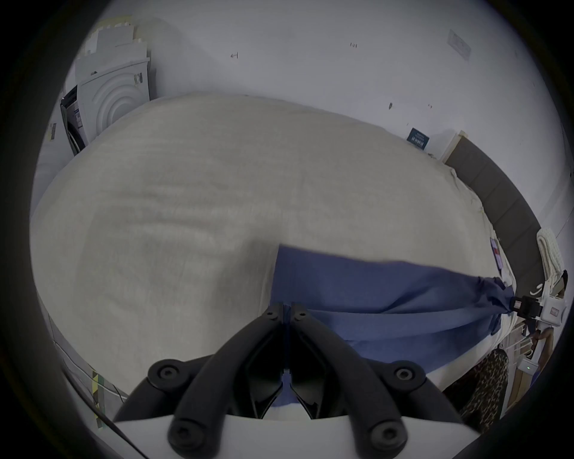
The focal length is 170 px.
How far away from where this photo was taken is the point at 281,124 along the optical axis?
456mm

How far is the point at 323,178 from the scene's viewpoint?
1.023 ft

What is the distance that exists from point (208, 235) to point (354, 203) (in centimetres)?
24.1

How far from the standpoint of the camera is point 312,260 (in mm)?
199

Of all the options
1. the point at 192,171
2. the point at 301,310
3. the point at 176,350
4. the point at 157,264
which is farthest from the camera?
the point at 192,171

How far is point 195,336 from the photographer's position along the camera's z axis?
0.129m

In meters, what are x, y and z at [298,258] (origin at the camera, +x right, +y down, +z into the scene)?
(0.013, 0.034, 0.197)

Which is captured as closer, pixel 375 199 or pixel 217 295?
pixel 217 295

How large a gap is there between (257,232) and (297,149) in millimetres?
249

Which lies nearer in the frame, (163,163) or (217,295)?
(217,295)

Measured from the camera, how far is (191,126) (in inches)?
14.77

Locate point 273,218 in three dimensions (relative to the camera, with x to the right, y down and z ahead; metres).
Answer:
(-0.019, -0.015, 0.232)

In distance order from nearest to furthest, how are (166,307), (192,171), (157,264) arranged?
(166,307), (157,264), (192,171)

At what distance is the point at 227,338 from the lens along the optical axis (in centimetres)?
13.5

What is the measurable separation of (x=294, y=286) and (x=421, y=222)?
0.335 m

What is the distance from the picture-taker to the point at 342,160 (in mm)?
378

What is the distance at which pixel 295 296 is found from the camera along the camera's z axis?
170 millimetres

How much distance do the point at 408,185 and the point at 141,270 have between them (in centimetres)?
60.6

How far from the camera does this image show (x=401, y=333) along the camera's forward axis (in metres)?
0.156

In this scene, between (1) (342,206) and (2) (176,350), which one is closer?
(2) (176,350)

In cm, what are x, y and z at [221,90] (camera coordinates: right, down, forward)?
(-41.3, -87.4, 77.5)

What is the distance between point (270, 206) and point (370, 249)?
16.2 cm

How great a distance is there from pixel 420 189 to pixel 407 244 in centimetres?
28.5
